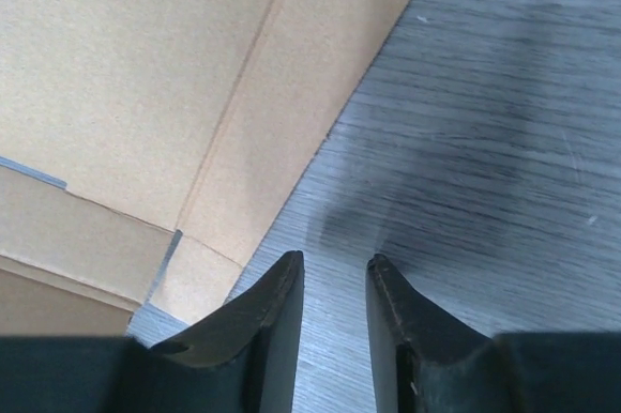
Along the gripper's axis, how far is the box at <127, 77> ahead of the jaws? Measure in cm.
4.5 centimeters
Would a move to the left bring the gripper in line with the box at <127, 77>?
Yep
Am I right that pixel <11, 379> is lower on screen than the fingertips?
Yep
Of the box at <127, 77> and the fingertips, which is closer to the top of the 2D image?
The box at <127, 77>
